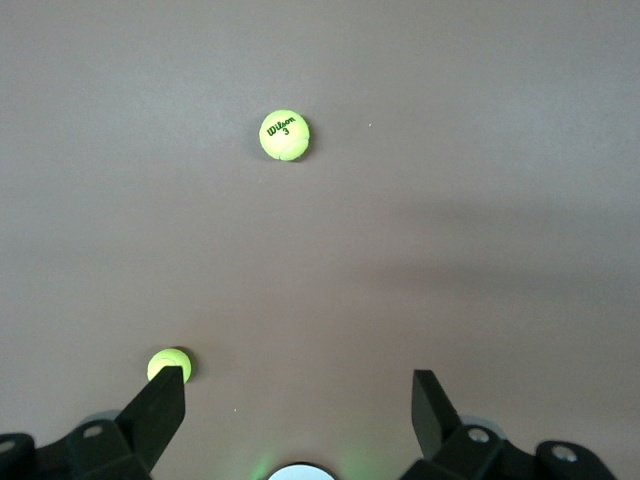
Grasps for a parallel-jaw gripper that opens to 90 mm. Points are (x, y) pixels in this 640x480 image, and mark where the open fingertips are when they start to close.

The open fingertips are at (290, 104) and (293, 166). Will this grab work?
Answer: Yes

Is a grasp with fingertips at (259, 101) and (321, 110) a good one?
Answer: No

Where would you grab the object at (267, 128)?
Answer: [[275, 165], [295, 105]]

